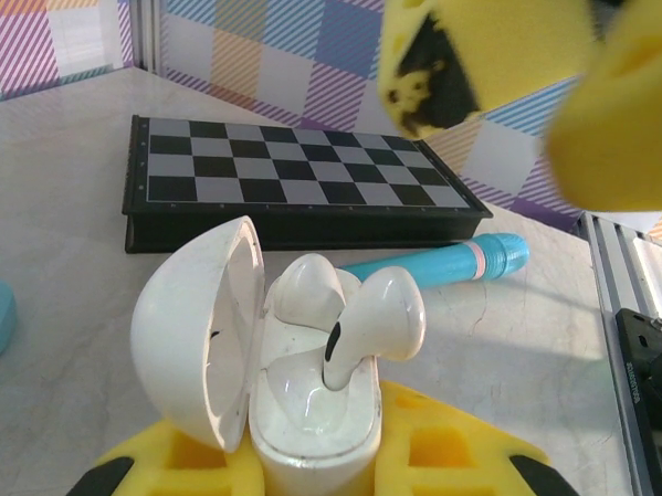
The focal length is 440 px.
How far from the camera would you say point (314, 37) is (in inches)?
24.80

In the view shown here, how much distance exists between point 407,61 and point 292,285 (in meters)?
0.052

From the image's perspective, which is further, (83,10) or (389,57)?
(83,10)

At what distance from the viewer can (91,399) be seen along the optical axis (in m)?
0.254

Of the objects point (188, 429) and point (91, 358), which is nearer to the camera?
point (188, 429)

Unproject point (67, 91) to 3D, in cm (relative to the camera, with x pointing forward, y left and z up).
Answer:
(56.2, 35.1, 21.0)

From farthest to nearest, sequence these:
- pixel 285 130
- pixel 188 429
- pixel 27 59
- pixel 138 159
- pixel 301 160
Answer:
pixel 27 59, pixel 285 130, pixel 301 160, pixel 138 159, pixel 188 429

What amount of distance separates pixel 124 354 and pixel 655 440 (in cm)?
37.9

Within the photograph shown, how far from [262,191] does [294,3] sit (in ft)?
1.217

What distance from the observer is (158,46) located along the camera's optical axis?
2.346ft

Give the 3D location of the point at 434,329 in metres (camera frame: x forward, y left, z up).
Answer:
(0.367, -0.087, -0.069)

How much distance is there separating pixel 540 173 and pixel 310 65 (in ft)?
1.217

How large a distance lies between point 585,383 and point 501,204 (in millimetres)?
348

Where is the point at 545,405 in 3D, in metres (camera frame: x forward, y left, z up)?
(0.331, -0.162, -0.119)

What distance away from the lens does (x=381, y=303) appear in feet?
0.208

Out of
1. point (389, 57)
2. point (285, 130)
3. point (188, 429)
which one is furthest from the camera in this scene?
point (285, 130)

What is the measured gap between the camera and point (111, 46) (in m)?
0.668

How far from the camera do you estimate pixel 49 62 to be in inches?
22.74

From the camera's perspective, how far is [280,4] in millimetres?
624

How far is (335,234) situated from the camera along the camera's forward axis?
16.25 inches

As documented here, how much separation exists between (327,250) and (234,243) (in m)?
0.340

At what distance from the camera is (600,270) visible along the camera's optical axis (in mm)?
506

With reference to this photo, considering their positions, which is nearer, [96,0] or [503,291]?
[503,291]
